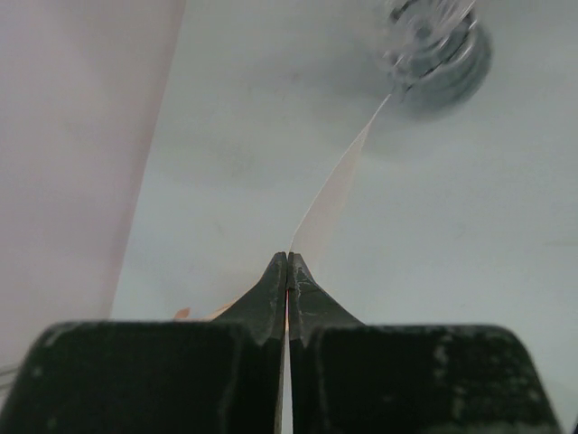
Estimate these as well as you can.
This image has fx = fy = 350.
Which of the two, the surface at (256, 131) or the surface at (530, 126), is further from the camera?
The surface at (256, 131)
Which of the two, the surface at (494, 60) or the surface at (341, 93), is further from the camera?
The surface at (341, 93)
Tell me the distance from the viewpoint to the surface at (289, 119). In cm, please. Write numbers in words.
Fifty-two centimetres
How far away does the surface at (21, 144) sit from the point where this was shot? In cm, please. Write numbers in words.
Forty-nine centimetres
